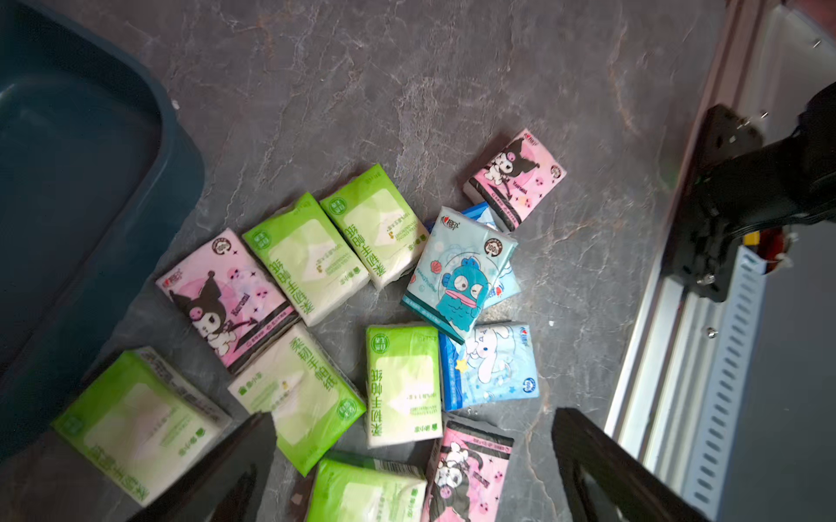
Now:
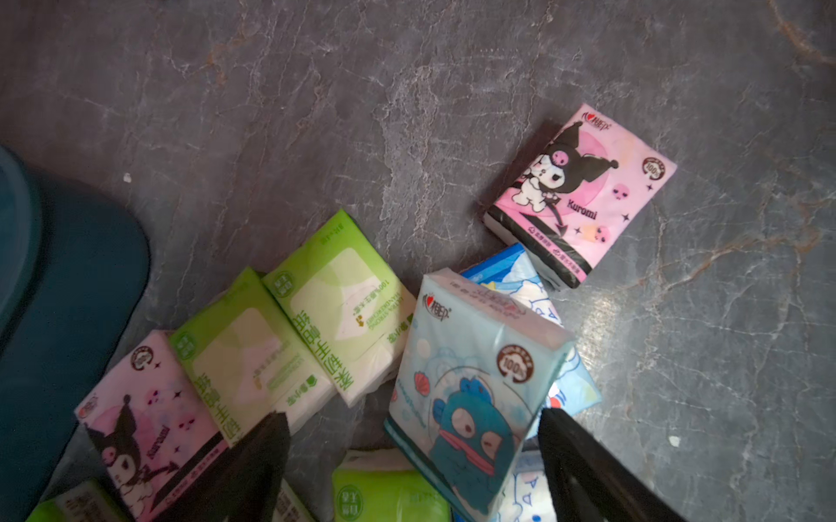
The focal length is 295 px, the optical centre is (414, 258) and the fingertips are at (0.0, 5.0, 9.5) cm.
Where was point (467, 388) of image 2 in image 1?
[466, 263]
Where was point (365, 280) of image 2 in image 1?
[395, 210]
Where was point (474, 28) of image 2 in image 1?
[463, 60]
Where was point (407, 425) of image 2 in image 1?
[422, 293]
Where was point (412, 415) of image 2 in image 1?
[426, 287]
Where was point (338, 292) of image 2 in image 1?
[378, 215]
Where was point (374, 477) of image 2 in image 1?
[396, 329]
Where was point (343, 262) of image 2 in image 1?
[381, 197]
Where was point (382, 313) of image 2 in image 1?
[405, 232]
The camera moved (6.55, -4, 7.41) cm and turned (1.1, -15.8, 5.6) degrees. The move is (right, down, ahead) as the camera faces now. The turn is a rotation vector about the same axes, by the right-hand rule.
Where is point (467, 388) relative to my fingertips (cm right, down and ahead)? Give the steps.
Same point in image 1: (466, 263)
Lens distortion: small
Without the rotation = (466, 263) rotated by (-1.1, 15.8, -5.6) degrees = (557, 260)
Disparity in y = 260 - 388 = -128 px
Pixels from centre = 260 - 258 = 2 px
Depth = (focal length × move down - pixels from centre × move ahead) / disparity = (295 × (-4) - 2 × 7.41) / (-128) = (-1180 - 14.82) / (-128) = -1194.82 / (-128) = 9.3 cm
Right of the camera ≈ 1.7 cm
Down from the camera ≈ 3.9 cm
Offset = (right, down, depth) - fingertips = (1.7, 3.9, 9.3) - (0.0, 5.0, 9.5) = (1.7, -1.1, -0.2) cm
Between the fingers? maybe
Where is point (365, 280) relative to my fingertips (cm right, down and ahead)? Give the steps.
Same point in image 1: (395, 210)
Lens distortion: small
Without the rotation = (395, 210) rotated by (-1.1, 15.8, -5.6) degrees = (473, 213)
Disparity in x = 473 - 365 = 108 px
Pixels from centre = 473 - 414 = 59 px
Depth = (focal length × move right - pixels from centre × move ahead) / disparity = (295 × 6.55 - 59 × 7.41) / 108 = (1932.25 - 437.19) / 108 = 1495.06 / 108 = 13.8 cm
Right of the camera = (x - centre x) × depth / focal length = (365 - 414) × 13.8 / 295 = -2.3 cm
Down from the camera = (y - centre y) × depth / focal length = (280 - 258) × 13.8 / 295 = 1.0 cm
Offset = (right, down, depth) - fingertips = (-2.3, 1.0, 13.8) - (0.0, 5.0, 9.5) = (-2.3, -4.0, 4.3) cm
Between the fingers? no
